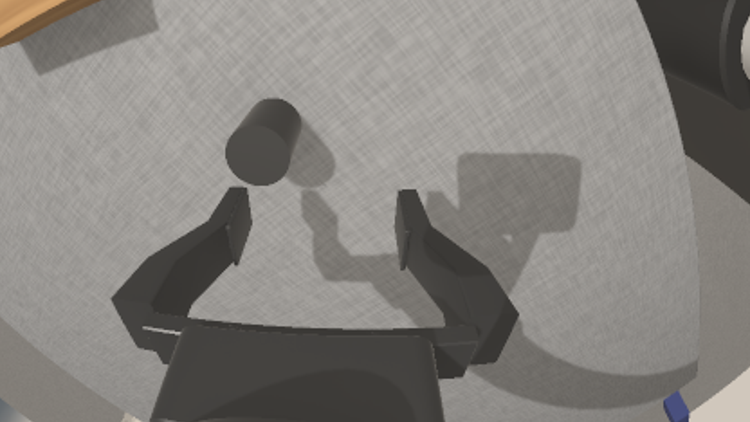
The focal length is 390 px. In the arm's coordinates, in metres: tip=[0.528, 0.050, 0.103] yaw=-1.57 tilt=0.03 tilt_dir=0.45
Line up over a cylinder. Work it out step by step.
Cylinder: at (264, 143)
Going straight down, the gripper lands at: (329, 155)
Offset right in the picture ~ -0.024 m
Offset up in the picture ~ 0.022 m
Picture right, in the arm's axes = (cos(yaw), sin(yaw)) = (cos(-1.57), sin(-1.57)) = (0.001, -1.000)
Picture up, in the arm's axes = (-sin(yaw), cos(yaw)) = (1.000, 0.001)
Move = offset right * picture right + offset up * picture up = -0.024 * (0.001, -1.000) + 0.022 * (1.000, 0.001) = (0.022, 0.024) m
New position = tip + move = (0.528, 0.050) + (0.022, 0.024) = (0.550, 0.074) m
Length of the move = sqrt(0.022**2 + 0.024**2) = 0.033 m
Already lined up (within 0.02 m)? 0.033 >= 0.02, so no
